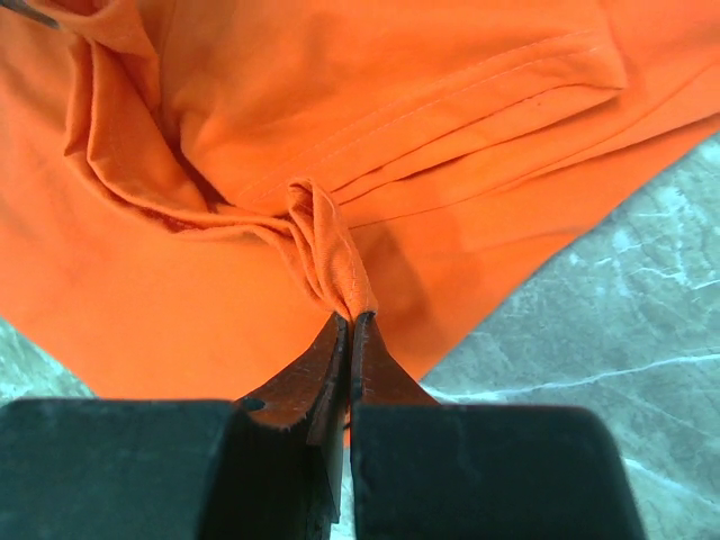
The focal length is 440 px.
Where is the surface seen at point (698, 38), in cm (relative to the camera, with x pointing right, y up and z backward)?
(10.0, 7.0, -13.3)

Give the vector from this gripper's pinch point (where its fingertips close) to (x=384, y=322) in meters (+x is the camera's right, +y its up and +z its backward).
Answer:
(0.012, -0.006, -0.054)

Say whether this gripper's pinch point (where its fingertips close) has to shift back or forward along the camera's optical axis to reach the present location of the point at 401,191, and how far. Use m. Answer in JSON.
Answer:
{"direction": "forward", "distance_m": 0.033}

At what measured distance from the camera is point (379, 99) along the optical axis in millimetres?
169

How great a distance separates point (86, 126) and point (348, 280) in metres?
0.112

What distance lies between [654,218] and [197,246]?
19.7cm

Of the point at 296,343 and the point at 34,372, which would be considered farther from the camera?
the point at 34,372

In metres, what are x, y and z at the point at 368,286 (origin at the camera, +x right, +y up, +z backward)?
(0.000, -0.006, -0.149)

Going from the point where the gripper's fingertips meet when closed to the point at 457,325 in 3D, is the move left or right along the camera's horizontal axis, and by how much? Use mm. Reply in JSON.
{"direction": "right", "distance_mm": 45}

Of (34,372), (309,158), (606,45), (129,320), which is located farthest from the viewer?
(34,372)

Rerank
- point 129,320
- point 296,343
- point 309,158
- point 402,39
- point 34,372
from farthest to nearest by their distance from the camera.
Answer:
point 34,372 → point 129,320 → point 296,343 → point 309,158 → point 402,39

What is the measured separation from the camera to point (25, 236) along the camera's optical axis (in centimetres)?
23.1

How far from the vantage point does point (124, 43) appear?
15.5cm

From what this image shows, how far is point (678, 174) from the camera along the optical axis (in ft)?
0.541

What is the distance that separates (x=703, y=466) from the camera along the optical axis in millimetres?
192

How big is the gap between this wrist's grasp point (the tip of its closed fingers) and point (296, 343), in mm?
70

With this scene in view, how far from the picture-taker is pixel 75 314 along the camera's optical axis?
24.0 cm

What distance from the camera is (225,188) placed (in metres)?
0.189

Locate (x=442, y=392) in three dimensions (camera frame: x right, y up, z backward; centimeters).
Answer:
(3.6, -6.0, -21.4)

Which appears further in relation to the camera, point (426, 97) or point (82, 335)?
point (82, 335)

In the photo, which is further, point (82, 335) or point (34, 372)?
point (34, 372)

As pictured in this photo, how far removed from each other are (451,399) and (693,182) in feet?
0.445

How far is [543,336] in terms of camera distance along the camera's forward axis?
0.638 ft

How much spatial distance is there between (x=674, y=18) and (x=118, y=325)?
27.1 cm

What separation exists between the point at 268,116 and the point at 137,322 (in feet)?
0.438

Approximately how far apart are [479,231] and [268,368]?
122mm

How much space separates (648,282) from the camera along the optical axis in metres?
0.178
